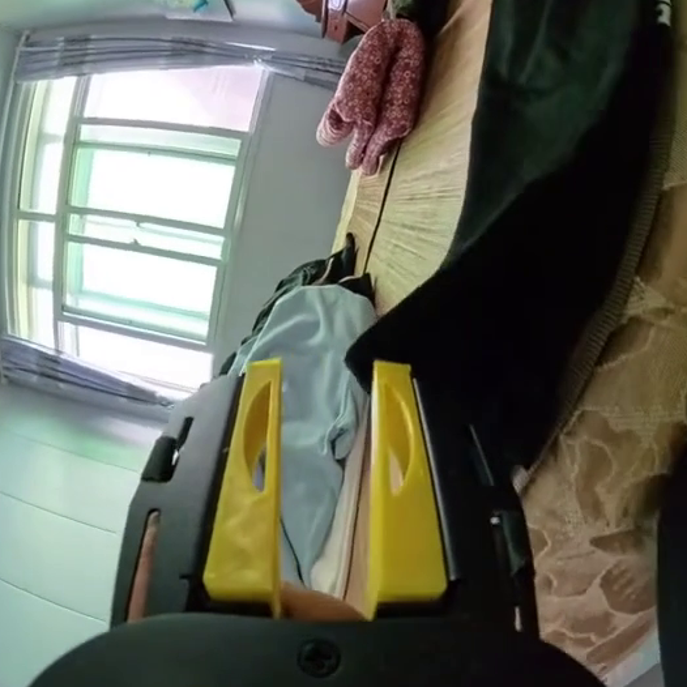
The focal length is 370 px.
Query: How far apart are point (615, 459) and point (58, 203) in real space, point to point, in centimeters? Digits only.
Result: 353.9
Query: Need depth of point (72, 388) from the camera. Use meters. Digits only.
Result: 2.825
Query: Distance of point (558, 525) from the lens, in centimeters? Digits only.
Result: 17.6
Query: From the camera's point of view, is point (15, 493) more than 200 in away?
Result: No
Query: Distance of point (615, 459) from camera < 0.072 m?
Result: No
